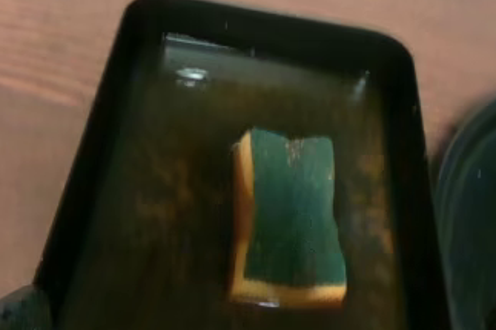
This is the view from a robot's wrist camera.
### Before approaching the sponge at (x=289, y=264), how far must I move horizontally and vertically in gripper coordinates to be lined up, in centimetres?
1 to the right / 9 down

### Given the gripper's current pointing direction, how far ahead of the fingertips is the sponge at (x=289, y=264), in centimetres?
12

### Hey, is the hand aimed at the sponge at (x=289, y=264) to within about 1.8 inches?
no

